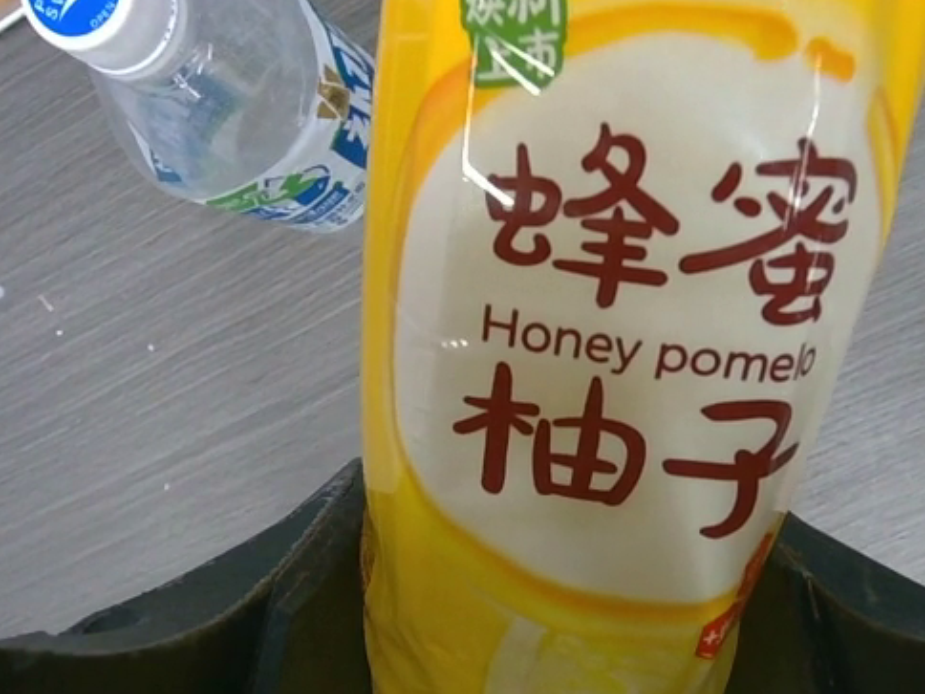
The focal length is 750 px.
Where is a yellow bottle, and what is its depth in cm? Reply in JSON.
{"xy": [645, 129], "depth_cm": 6.3}
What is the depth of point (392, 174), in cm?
7.3
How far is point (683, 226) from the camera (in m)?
0.07
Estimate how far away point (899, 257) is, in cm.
32.6
